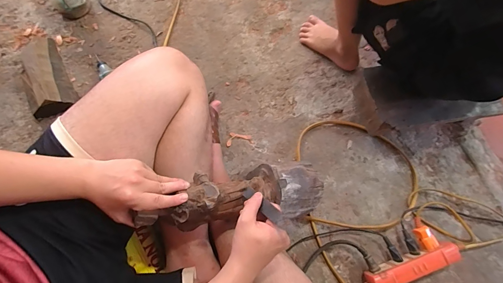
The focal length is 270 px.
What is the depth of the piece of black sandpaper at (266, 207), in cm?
43.0
